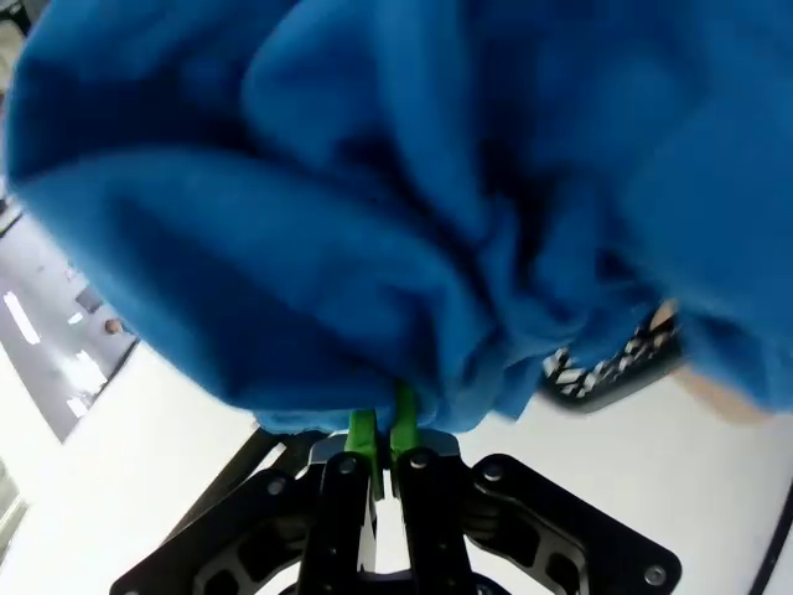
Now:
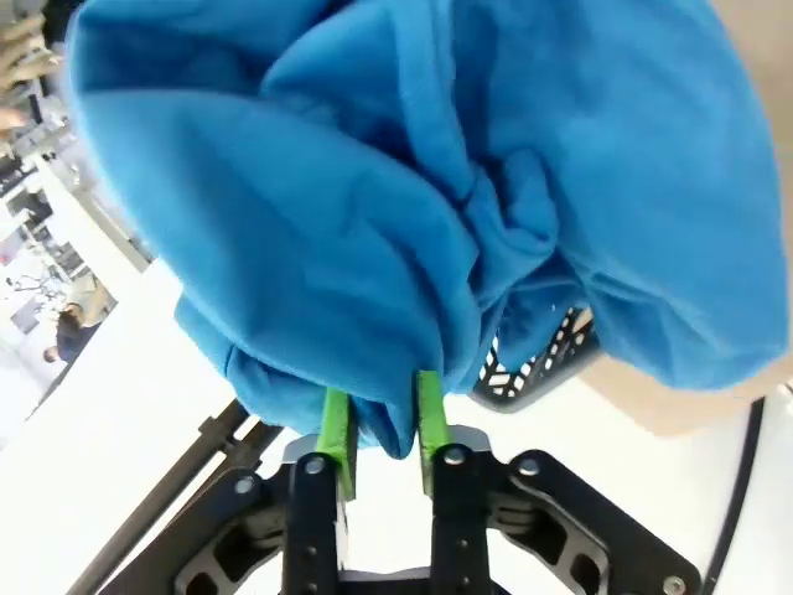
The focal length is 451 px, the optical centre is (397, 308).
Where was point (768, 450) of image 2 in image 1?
out of view
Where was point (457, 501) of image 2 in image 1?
on the gripper
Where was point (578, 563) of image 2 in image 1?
on the gripper
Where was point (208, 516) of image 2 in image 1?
on the gripper
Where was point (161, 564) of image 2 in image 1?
on the gripper
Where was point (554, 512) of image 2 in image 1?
on the gripper
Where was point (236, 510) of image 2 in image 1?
on the gripper
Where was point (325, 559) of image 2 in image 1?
on the gripper
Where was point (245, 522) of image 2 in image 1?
on the gripper
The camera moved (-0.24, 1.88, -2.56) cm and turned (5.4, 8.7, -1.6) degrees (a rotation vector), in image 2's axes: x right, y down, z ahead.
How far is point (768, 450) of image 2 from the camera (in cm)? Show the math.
In image 1: out of view, so can't triangulate
Estimated depth ~ 87.7 cm
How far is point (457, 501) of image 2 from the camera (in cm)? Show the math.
In image 1: it moves with the camera, so can't triangulate
Estimated depth ~ 9.4 cm
